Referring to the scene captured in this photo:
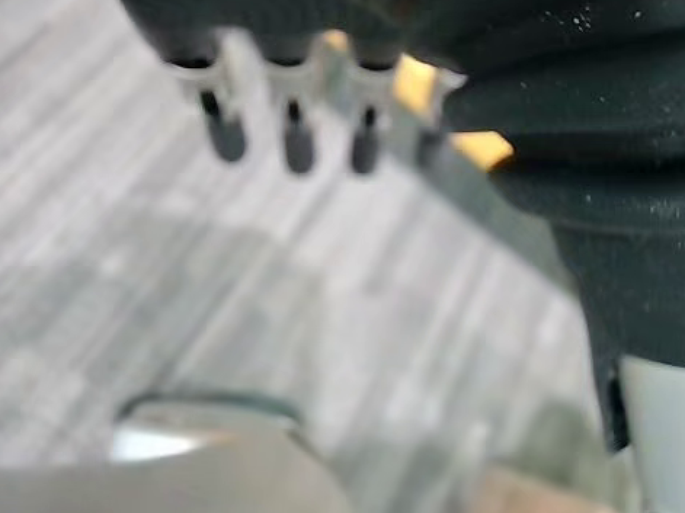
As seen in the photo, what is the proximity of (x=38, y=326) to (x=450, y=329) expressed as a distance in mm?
488

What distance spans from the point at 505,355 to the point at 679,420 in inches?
23.23

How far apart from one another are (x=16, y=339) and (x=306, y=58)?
45.8 cm

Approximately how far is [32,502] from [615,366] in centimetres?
16.8

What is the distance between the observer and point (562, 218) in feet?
0.231

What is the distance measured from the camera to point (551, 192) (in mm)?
70

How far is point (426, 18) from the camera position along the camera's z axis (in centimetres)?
6.5

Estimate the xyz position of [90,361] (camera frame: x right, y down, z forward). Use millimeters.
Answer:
(-259, 107, 437)

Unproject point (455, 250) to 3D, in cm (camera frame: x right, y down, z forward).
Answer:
(16.1, -0.9, 63.9)

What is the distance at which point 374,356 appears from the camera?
55.6cm

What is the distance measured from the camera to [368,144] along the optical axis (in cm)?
15.7

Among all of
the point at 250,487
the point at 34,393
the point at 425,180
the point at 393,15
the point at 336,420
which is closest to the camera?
the point at 393,15

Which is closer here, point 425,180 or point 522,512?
point 522,512

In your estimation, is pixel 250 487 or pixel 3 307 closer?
pixel 250 487

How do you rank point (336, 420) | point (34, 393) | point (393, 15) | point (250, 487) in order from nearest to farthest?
point (393, 15), point (250, 487), point (34, 393), point (336, 420)

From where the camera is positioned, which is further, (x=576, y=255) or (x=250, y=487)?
(x=250, y=487)

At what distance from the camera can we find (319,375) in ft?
1.718

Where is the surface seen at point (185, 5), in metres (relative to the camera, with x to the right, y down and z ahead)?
(-0.029, -0.047, 0.080)

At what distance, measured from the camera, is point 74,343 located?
17.10 inches

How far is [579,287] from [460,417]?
55.7 cm

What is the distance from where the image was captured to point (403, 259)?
604mm

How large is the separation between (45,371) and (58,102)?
0.971ft

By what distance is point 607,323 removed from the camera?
77mm
